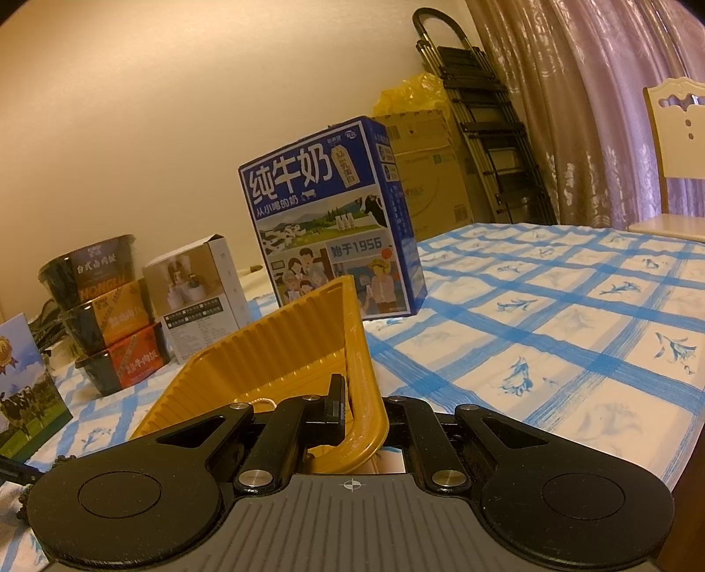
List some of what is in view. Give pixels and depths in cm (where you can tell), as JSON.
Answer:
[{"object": "orange tray", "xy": [282, 357], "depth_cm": 32.7}, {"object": "folded ladder", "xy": [485, 132], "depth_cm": 137.5}, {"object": "chair", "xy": [674, 154]}, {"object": "blue milk box", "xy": [331, 220], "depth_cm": 45.0}]

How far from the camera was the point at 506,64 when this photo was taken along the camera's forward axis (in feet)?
4.39

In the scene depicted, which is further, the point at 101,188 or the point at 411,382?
the point at 101,188

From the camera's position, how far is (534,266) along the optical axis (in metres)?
0.49

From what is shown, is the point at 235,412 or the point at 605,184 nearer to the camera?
the point at 235,412

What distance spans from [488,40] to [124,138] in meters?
1.97

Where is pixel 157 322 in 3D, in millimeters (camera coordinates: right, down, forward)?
(-363, 34, 539)

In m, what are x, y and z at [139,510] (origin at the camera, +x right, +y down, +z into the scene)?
(-0.037, 0.036, 0.040)

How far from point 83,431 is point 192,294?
0.29 m

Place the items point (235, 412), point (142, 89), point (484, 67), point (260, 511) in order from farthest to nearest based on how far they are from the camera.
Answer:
1. point (484, 67)
2. point (142, 89)
3. point (235, 412)
4. point (260, 511)

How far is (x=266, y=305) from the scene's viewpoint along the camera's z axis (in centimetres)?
73.0

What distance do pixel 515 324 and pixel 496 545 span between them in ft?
1.12

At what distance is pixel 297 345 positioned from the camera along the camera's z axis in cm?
32.5

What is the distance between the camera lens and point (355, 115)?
1314 mm

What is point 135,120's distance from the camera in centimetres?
100.4

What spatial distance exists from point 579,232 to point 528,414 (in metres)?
0.60

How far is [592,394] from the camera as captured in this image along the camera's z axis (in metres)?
0.19

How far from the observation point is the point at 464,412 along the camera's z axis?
85mm
